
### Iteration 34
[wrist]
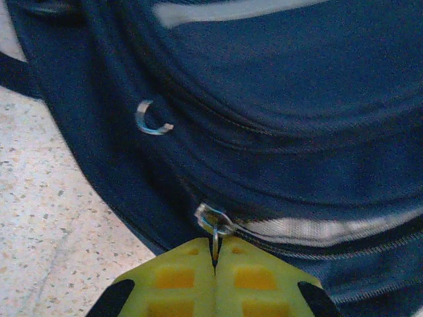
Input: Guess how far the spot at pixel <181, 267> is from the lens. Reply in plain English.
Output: The spot at pixel <181, 267> has a depth from the camera of 2.8 inches.

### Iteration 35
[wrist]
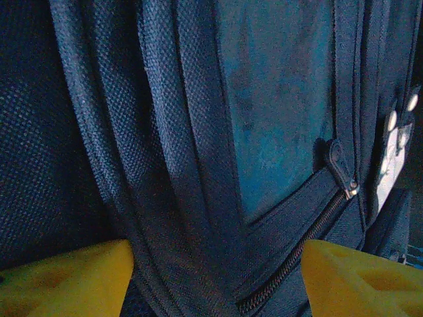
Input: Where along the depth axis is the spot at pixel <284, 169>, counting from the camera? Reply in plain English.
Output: The camera sees the spot at pixel <284, 169> at a depth of 5.2 inches.
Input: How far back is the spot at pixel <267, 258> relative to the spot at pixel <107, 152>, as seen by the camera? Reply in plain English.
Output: The spot at pixel <267, 258> sits deeper in the scene than the spot at pixel <107, 152>, by 2.2 inches.
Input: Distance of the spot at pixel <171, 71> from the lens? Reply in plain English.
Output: From where the picture was taken, the spot at pixel <171, 71> is about 3.0 inches away.

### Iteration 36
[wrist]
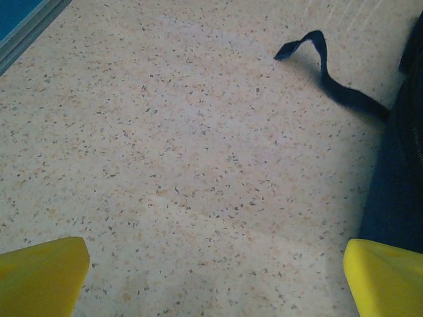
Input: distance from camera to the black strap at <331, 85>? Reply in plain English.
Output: The depth of the black strap at <331, 85> is 9.6 inches.
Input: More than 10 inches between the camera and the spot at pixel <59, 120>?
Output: no
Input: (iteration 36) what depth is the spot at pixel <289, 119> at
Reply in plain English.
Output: The camera is separated from the spot at pixel <289, 119> by 8.8 inches.
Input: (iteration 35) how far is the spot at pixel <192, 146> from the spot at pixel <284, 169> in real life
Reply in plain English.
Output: The direct distance between the spot at pixel <284, 169> and the spot at pixel <192, 146> works out to 2.5 inches.
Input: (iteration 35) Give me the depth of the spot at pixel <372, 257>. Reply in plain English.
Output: The spot at pixel <372, 257> has a depth from the camera of 2.9 inches.
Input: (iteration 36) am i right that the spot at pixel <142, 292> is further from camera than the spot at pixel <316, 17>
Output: no
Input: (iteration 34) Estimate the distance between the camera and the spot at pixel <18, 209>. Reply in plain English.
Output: Measured from the camera, the spot at pixel <18, 209> is 7.1 inches away.
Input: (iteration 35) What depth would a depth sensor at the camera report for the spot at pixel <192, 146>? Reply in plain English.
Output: The spot at pixel <192, 146> lies at roughly 3.5 inches from the camera.
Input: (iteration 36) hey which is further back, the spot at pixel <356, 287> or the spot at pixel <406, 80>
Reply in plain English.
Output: Given the spot at pixel <356, 287> and the spot at pixel <406, 80>, the farther one from the lens is the spot at pixel <406, 80>.
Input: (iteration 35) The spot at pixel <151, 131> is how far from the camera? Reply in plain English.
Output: In camera coordinates, the spot at pixel <151, 131> has a depth of 3.2 inches.
